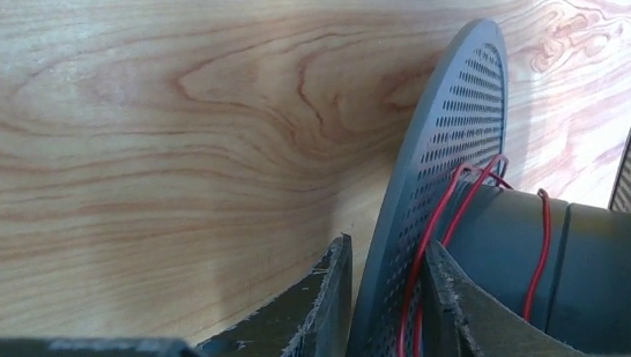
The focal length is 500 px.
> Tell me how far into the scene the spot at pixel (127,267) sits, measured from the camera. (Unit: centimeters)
13.6 centimeters
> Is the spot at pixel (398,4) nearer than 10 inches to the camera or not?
yep
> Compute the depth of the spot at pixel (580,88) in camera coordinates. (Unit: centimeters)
33.2 centimeters
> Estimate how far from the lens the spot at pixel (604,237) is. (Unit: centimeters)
16.1 centimeters
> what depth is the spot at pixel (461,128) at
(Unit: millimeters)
165 millimeters
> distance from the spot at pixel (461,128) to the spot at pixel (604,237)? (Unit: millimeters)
64 millimeters
